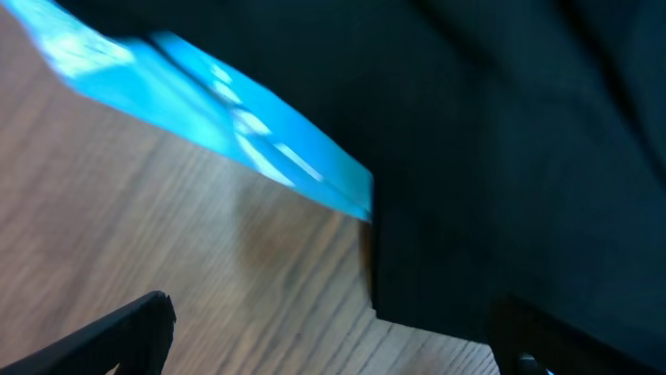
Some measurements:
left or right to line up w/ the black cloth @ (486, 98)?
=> Confirmed: right.
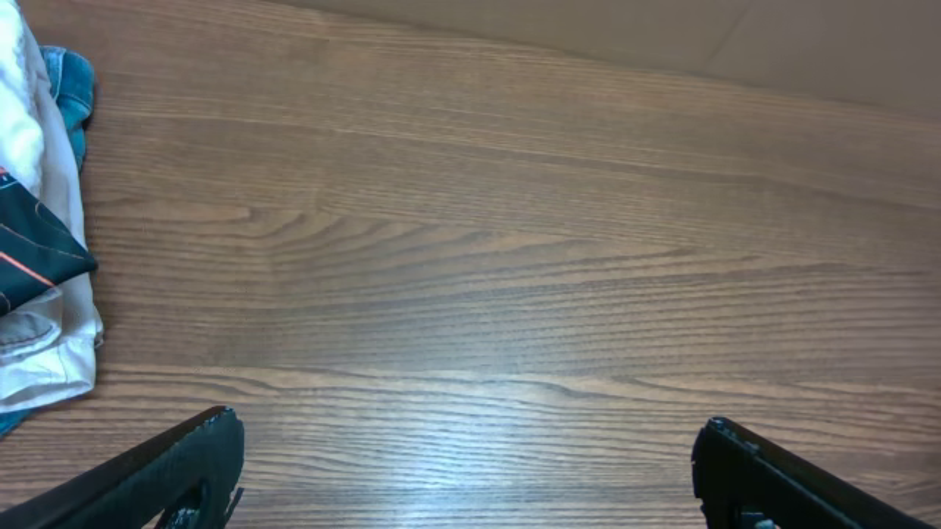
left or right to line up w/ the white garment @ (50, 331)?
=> Confirmed: left.
